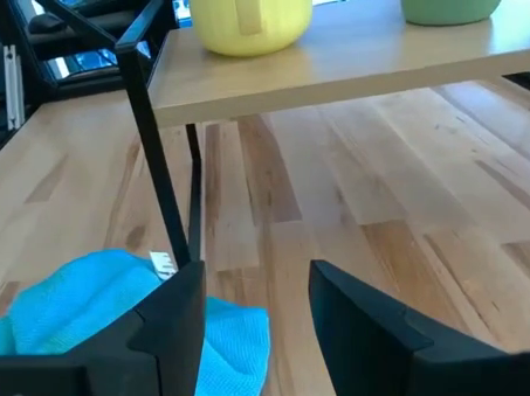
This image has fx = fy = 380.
- the yellow mug approach depth from the fingertips: 14 cm.
- hand-cam up/down offset from the gripper's centerline to the yellow mug: 8 cm up.
